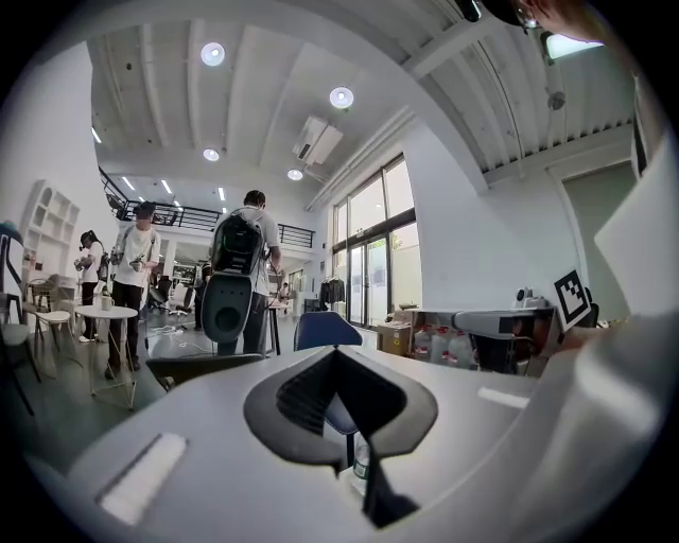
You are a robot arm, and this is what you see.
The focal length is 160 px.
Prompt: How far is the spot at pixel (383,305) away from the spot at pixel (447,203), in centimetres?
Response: 259.3

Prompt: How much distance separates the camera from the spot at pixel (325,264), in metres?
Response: 5.851

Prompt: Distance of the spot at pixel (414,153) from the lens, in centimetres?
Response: 296.0

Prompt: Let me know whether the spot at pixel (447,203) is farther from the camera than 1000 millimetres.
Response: yep

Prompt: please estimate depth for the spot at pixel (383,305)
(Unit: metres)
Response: 3.732

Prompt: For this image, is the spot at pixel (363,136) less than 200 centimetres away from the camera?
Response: nope

